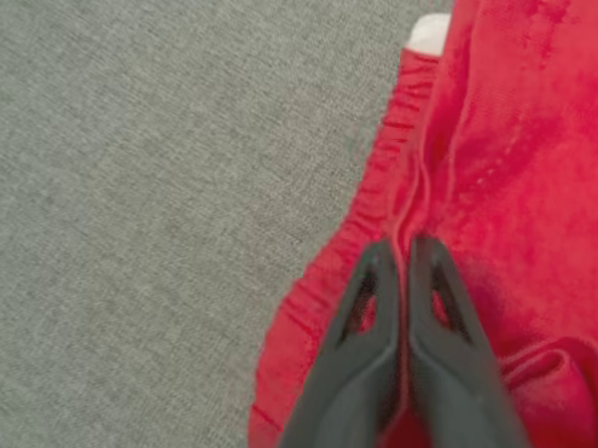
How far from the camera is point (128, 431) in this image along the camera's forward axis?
6.76 inches

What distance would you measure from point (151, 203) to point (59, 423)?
6.6cm

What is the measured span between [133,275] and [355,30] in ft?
0.309

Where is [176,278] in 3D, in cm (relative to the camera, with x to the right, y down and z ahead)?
(-3.3, 1.5, 17.2)

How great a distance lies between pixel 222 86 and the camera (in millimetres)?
176

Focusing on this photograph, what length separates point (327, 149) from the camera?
16.7 centimetres

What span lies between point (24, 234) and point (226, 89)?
7.2 cm

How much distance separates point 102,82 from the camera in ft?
0.604

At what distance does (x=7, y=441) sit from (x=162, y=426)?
47mm

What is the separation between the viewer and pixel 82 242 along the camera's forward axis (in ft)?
0.590

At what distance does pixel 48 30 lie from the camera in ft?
0.623

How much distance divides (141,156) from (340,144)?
0.189 feet

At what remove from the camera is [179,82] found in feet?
0.588

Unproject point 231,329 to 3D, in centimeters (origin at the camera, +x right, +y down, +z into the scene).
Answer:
(-1.8, 2.9, 16.8)

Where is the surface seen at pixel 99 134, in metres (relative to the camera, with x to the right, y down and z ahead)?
(-0.057, -0.026, 0.182)

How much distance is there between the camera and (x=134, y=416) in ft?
0.563

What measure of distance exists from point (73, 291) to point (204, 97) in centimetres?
6.7

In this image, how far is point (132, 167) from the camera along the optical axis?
7.04 inches
